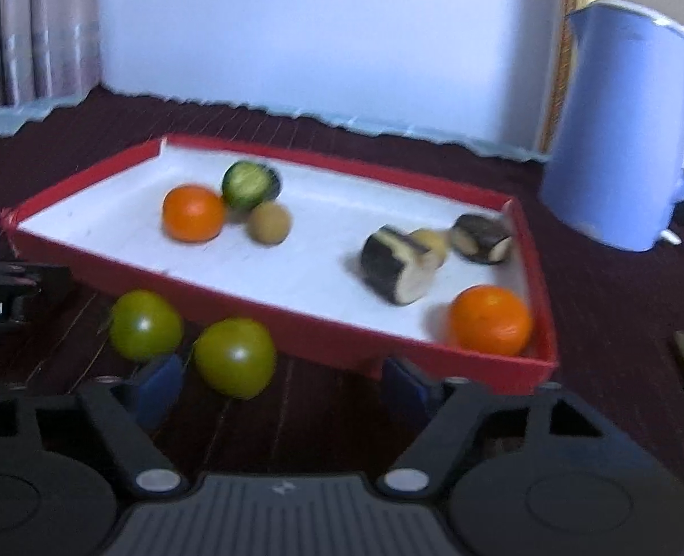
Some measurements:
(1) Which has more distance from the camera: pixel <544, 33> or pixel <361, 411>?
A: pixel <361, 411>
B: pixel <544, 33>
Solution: B
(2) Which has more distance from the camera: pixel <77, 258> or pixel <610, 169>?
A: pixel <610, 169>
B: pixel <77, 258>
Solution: A
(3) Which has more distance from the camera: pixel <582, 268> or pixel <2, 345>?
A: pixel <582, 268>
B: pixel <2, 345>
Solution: A
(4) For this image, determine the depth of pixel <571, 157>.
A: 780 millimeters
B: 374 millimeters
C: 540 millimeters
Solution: B
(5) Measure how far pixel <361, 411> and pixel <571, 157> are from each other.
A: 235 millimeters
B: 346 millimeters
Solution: B
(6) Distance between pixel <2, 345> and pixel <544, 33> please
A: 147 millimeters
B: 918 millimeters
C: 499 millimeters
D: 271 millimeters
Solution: B
